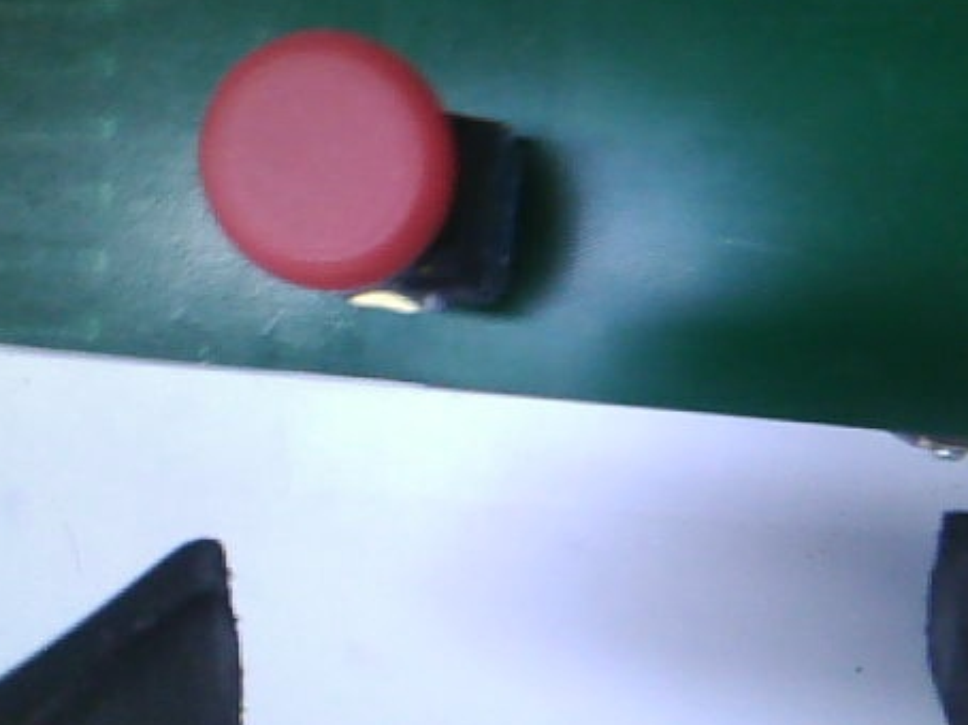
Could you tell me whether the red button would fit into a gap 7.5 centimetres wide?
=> Yes
